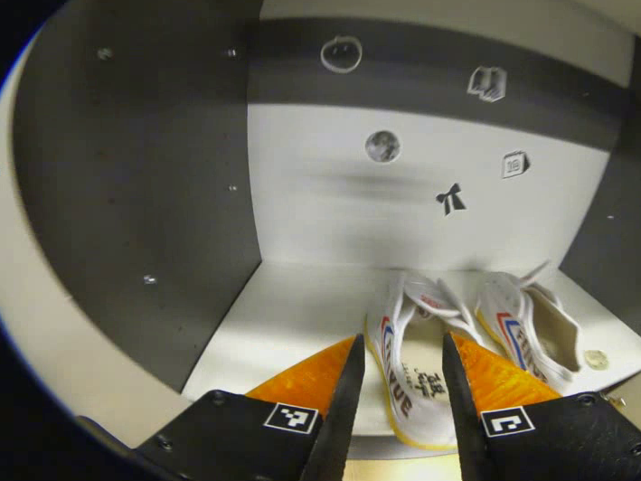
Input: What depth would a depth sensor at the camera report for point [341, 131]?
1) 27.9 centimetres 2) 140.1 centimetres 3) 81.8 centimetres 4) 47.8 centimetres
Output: 1) 27.9 centimetres
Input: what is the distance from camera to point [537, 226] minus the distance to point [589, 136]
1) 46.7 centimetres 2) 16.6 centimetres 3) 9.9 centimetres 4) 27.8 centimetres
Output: 3) 9.9 centimetres
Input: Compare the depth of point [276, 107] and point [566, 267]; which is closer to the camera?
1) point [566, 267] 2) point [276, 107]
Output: 2) point [276, 107]
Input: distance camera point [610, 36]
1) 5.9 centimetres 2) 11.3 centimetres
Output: 2) 11.3 centimetres
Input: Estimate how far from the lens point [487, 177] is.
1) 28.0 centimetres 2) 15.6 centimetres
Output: 1) 28.0 centimetres
